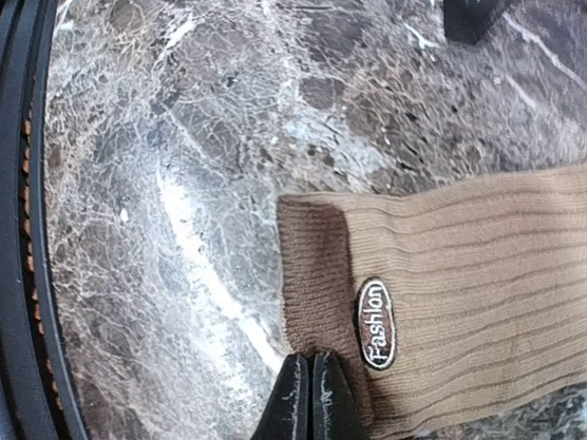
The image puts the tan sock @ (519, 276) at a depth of 9.6 centimetres.
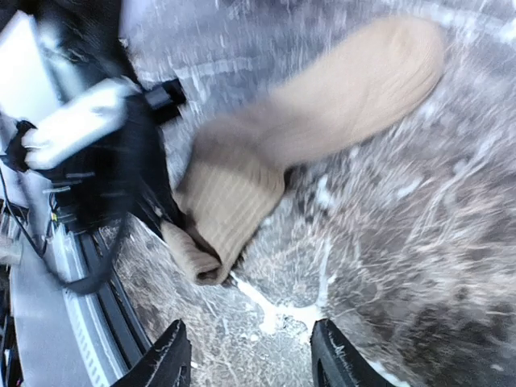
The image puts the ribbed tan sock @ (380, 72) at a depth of 15.2 centimetres.
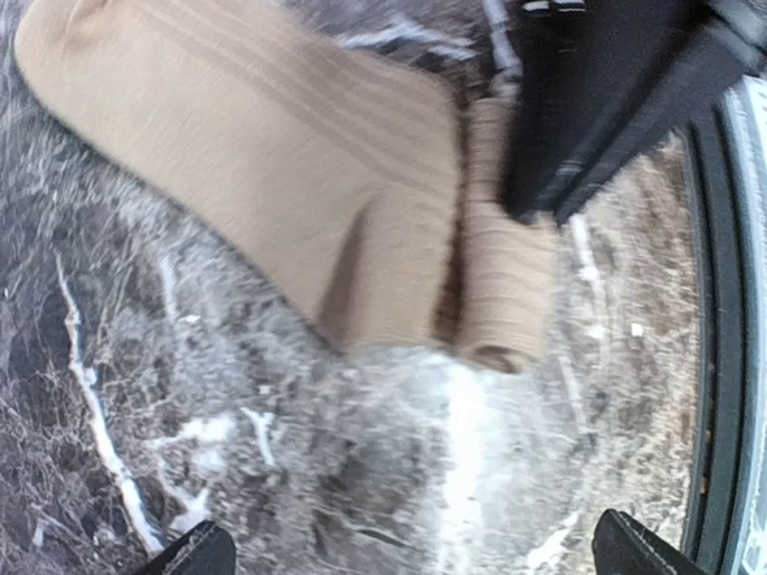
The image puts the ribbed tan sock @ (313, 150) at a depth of 12.7 centimetres.
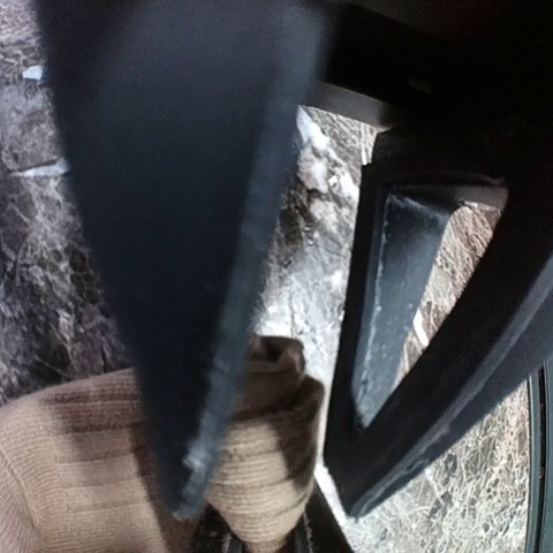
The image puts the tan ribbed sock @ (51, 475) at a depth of 7.7 centimetres.
